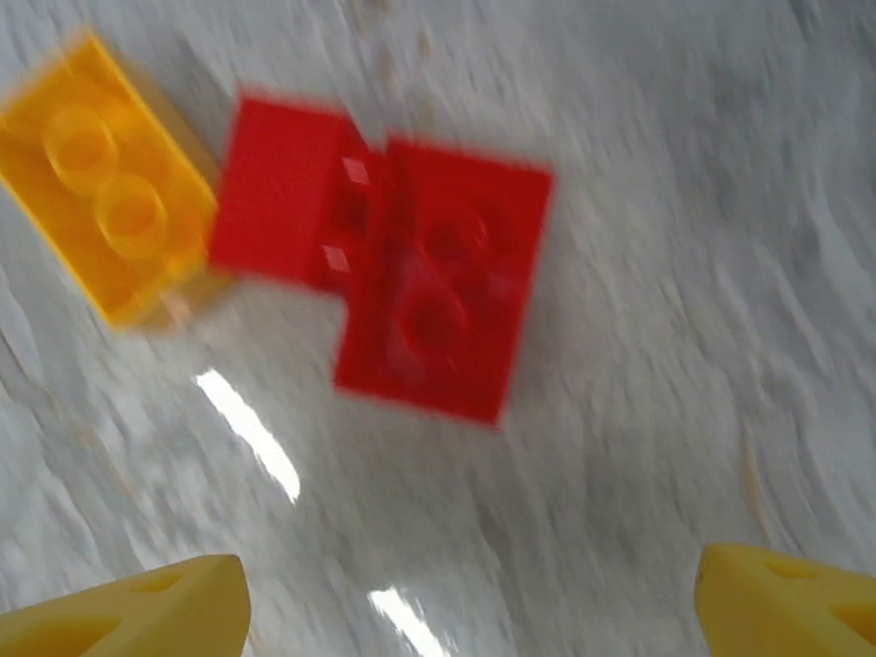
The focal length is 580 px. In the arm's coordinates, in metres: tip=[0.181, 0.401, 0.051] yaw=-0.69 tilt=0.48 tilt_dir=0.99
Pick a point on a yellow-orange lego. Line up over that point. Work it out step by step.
Yellow-orange lego: at (114, 178)
Where the gripper would land: (479, 522)
Gap right in the image ≈ -0.066 m
Gap up in the image ≈ 0.071 m
Image right, in the arm's axes = (cos(yaw), sin(yaw)) = (cos(-0.69), sin(-0.69)) = (0.771, -0.637)
Image up, in the arm's axes = (-sin(yaw), cos(yaw)) = (0.637, 0.771)
Move = gap right * image right + gap up * image up = -0.066 * (0.771, -0.637) + 0.071 * (0.637, 0.771) = (-0.006, 0.097) m
Goal = tip + move = (0.181, 0.401) + (-0.006, 0.097) = (0.175, 0.498) m
Length of the move = sqrt((-0.006)^2 + 0.097^2) = 0.097 m
Lined up before the move (within 0.02 m)? 0.097 >= 0.02, so no
